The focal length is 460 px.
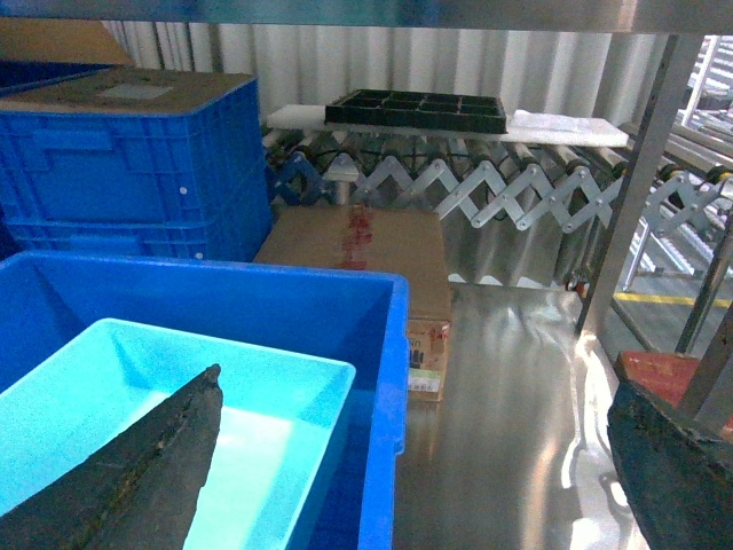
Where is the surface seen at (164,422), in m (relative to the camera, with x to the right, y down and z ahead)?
(-0.036, 0.024, 0.080)

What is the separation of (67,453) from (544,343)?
84.6 cm

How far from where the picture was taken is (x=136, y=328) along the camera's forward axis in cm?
52.2

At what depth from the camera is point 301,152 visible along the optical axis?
110.5cm

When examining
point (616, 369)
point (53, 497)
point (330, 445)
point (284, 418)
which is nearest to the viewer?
point (53, 497)

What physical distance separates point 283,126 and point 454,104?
467 millimetres

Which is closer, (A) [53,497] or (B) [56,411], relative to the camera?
(A) [53,497]

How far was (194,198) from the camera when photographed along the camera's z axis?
0.662 meters

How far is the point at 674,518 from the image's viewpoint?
0.267 ft

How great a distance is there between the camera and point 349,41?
155.1 cm

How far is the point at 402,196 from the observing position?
110.1 centimetres

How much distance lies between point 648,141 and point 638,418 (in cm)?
87.2

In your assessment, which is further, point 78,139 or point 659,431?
point 78,139

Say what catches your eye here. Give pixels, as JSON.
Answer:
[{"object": "shiny floor", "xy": [504, 401]}]

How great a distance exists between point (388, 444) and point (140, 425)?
25.5 centimetres

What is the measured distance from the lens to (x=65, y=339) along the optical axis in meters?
0.596

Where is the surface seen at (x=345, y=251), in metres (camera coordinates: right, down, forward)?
(-0.055, -0.069, 0.916)

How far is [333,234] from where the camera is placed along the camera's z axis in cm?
98.0
